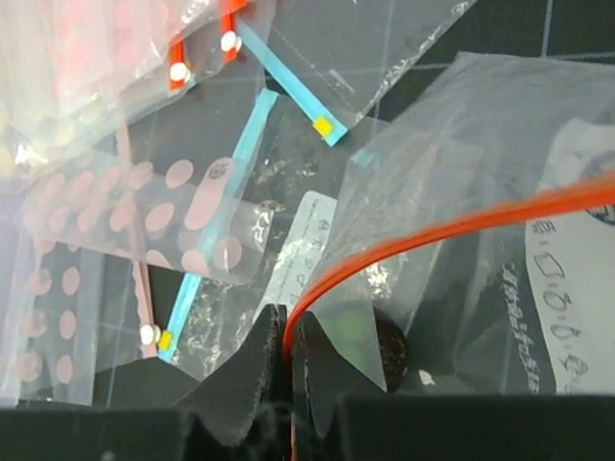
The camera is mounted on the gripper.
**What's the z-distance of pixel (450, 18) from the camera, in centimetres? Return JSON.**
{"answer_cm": 36}

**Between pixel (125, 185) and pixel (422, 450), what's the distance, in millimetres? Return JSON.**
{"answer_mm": 455}

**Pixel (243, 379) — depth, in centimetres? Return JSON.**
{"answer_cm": 9}

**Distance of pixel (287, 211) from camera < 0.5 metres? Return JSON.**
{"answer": true}

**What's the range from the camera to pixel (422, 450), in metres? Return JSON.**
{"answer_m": 0.03}

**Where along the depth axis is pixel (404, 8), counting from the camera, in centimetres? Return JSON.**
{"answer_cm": 38}

